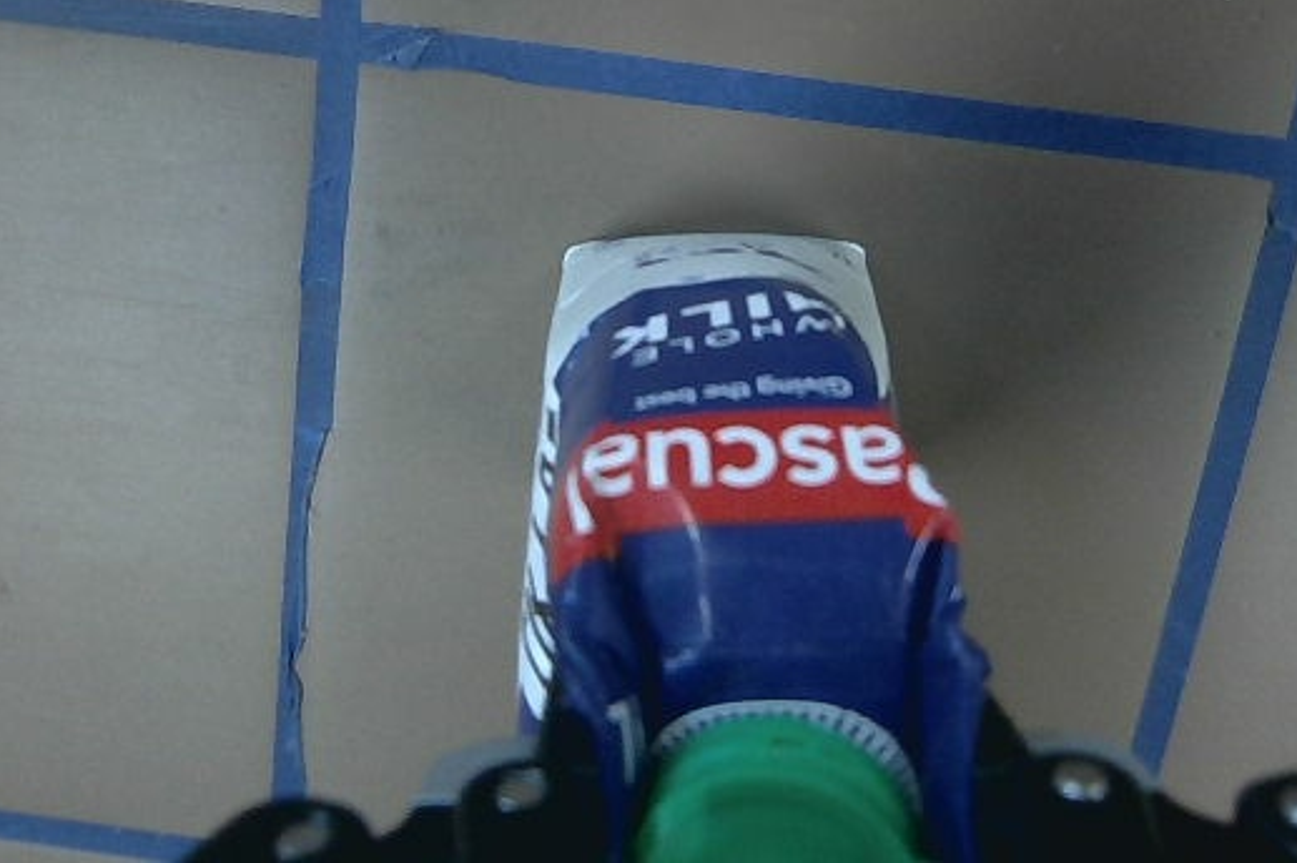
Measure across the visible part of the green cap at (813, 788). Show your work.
True size: about 2.6 cm
Edges: (656, 788), (899, 788)
Size in the image = 899 - 656 = 243 px
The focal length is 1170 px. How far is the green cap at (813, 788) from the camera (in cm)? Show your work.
Distance = focal length * true size / size in the image = 1170 * 2.6 / 243 = 12.5 cm
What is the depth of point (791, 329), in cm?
16.6
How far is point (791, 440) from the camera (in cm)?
14.3
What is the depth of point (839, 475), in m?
0.14
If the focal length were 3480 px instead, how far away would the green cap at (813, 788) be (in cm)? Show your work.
Distance = focal length * true size / size in the image = 3480 * 2.6 / 243 = 37.2 cm
